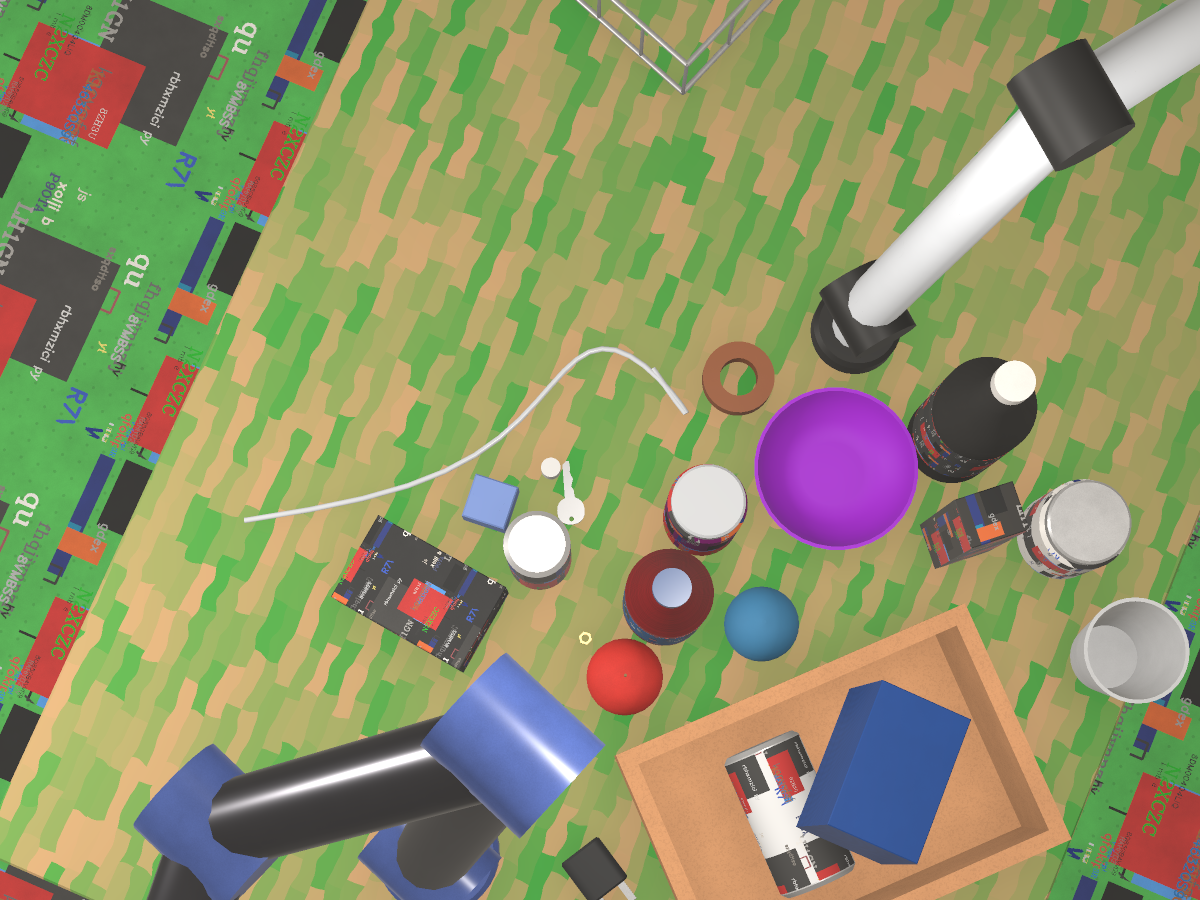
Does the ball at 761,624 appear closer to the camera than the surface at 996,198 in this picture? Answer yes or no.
No.
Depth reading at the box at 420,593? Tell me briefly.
Looks like 1.91 meters.
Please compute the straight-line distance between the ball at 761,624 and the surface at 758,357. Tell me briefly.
It's about 0.23 meters.
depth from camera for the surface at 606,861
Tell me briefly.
It's roughly 1.93 meters from the lens.
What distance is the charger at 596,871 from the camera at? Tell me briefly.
Somewhere near 1.93 meters.
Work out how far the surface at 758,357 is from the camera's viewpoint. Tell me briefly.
Looks like 1.99 meters.
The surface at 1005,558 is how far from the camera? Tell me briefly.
1.98 meters, roughly.
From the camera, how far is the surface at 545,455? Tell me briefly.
That's 1.99 meters.
